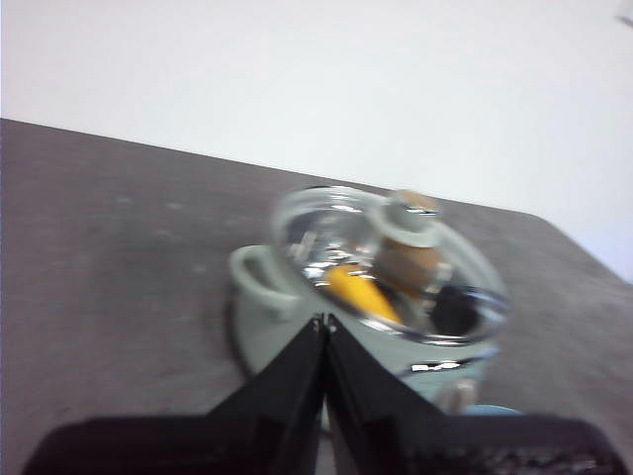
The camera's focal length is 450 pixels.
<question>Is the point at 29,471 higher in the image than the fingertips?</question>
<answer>no</answer>
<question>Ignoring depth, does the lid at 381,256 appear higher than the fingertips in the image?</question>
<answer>yes</answer>
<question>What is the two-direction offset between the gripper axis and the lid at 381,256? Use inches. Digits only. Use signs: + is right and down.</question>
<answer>(2.3, 4.1)</answer>
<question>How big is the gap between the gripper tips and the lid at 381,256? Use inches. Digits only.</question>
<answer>12.7</answer>
